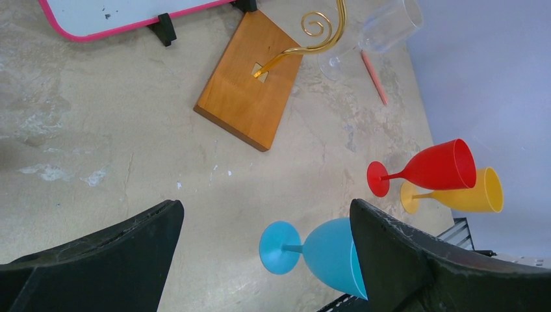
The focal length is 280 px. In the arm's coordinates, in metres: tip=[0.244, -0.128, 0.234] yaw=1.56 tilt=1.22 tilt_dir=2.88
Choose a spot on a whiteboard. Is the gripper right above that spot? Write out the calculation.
Whiteboard: pixel (86, 19)
Where the gripper would land: (162, 227)
Offset right in the image ≈ -0.112 m
Offset up in the image ≈ 0.201 m
Image right, in the arm's axes = (cos(yaw), sin(yaw)) = (cos(1.56), sin(1.56)) = (0.011, 1.000)
Image up, in the arm's axes = (-sin(yaw), cos(yaw)) = (-1.000, 0.011)
Move = offset right × image right + offset up × image up = -0.112 × (0.011, 1.000) + 0.201 × (-1.000, 0.011) = (-0.202, -0.110) m
New position = tip + move = (0.244, -0.128) + (-0.202, -0.110) = (0.042, -0.238) m
Distance to move = √((-0.202)² + (-0.110)²) = 0.230 m
Lined up (within 0.02 m)? 0.230 ≥ 0.02, so no
